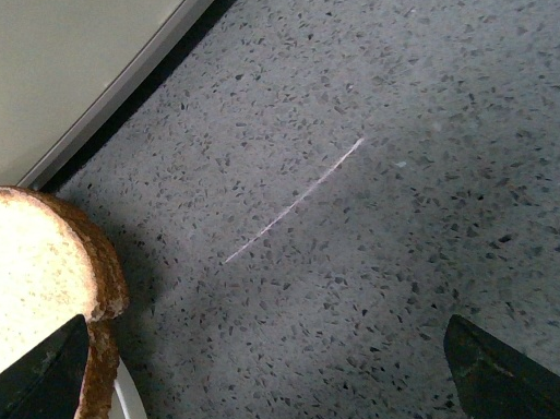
To get the bread at (28,266) out of the picture by the shortest sideways route, do I slide it right or left?
A. left B. right
A. left
Swinging the camera to the left, is the bread at (28,266) lost from view later or earlier than the middle of the current shot?
A. later B. earlier
A. later
